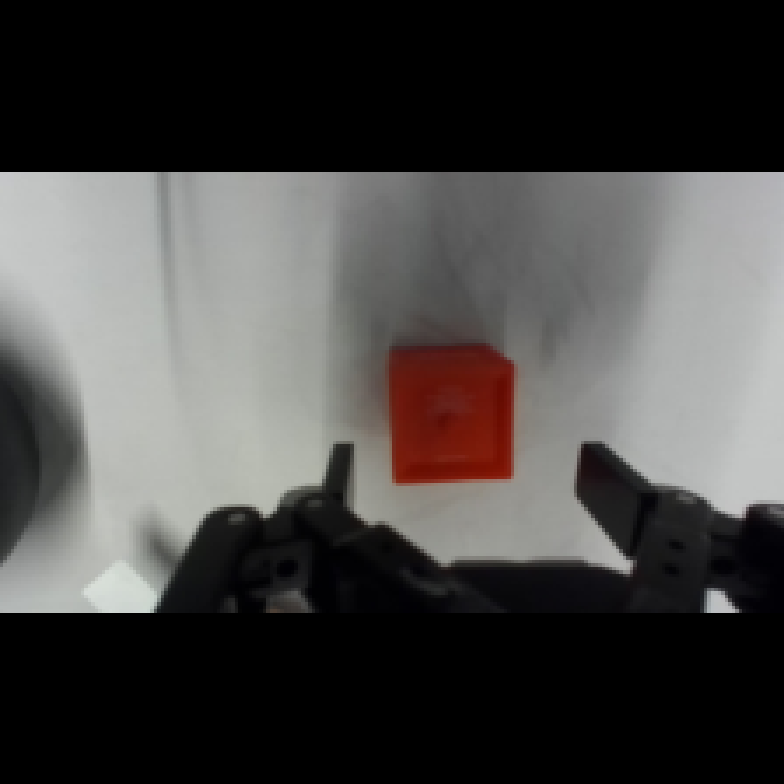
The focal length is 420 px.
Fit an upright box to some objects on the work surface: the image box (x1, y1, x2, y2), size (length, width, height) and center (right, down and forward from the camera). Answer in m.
- red plastic cube: [388, 346, 514, 483], [0.056, 0.053, 0.052], [0.027, 0.008, 0.209] m

